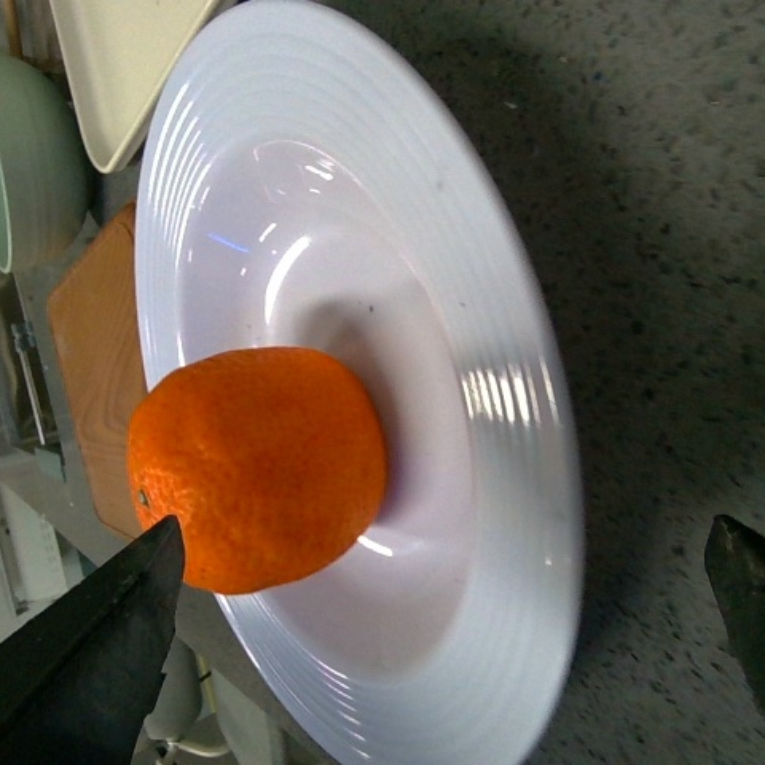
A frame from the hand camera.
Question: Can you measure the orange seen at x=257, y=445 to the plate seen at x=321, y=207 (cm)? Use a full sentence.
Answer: The vector from the orange seen at x=257, y=445 to the plate seen at x=321, y=207 has a length of 6.9 cm.

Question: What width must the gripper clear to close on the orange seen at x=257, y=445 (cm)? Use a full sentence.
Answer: The real-world width of the orange seen at x=257, y=445 is close to 6.9 cm.

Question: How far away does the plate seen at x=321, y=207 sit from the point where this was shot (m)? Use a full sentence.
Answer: The plate seen at x=321, y=207 has a depth from the camera of 0.177 m.

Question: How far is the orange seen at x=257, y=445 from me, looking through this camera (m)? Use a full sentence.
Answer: The orange seen at x=257, y=445 lies at roughly 0.158 m from the camera.

